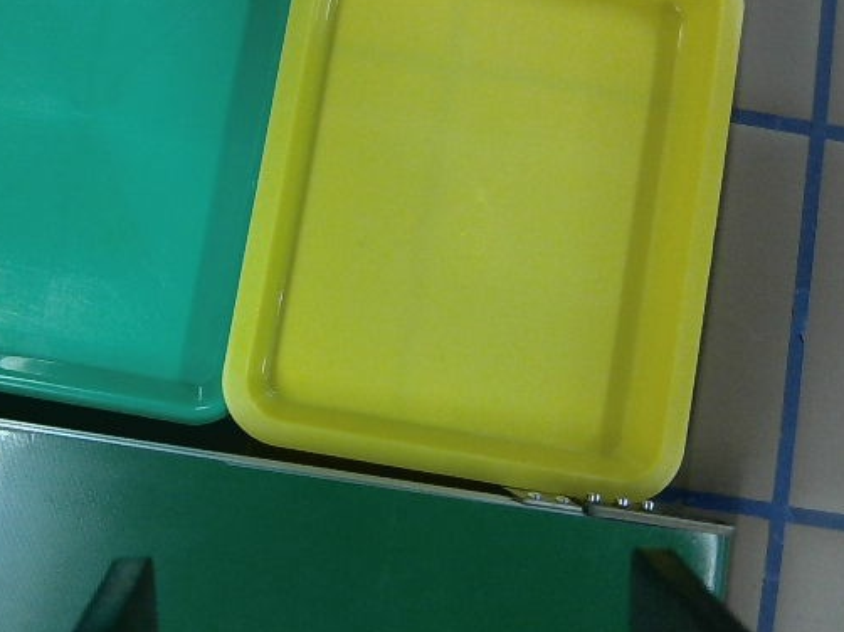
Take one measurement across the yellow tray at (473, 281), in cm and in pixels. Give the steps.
True size: about 25.8 cm
Edges: (266, 153), (712, 234)
Size in pixels = sqrt((712 - 266)^2 + (234 - 153)^2) = 453 px
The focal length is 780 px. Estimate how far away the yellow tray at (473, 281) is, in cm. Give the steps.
Distance = focal length * true size / size in pixels = 780 * 25.8 / 453 = 44.4 cm
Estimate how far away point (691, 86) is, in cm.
46.6
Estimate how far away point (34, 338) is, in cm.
45.7
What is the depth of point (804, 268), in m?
0.478
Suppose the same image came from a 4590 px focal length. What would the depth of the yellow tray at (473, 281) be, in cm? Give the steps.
Distance = focal length * true size / size in pixels = 4590 * 25.8 / 453 = 261.4 cm
